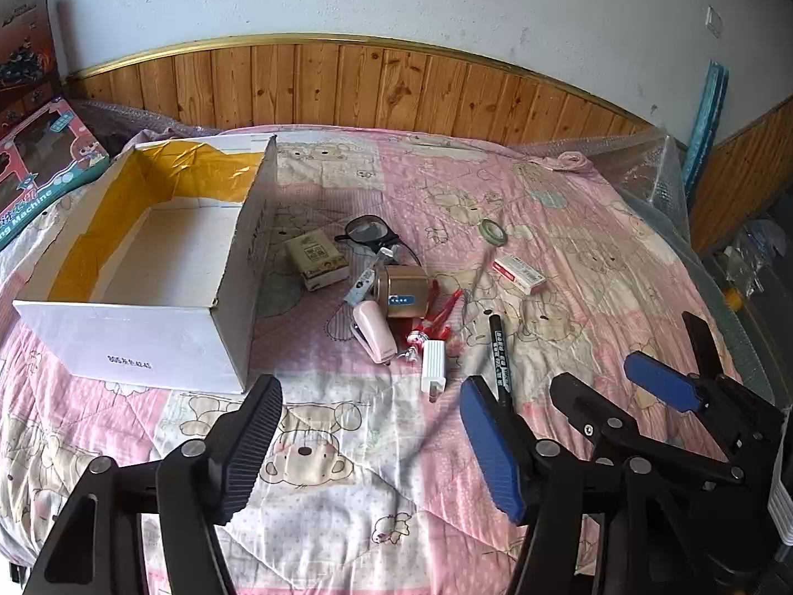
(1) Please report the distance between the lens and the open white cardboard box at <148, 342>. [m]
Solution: Looks like 0.228 metres.
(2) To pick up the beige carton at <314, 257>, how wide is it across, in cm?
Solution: I'd say 5.6 centimetres.
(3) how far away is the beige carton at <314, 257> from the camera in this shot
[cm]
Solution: Its depth is about 39.4 centimetres.
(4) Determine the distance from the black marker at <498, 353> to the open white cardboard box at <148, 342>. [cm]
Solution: Roughly 33.5 centimetres in a straight line.
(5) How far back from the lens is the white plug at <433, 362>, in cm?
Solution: I'd estimate 31.2 centimetres.
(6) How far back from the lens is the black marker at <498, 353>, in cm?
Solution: Approximately 34.3 centimetres.
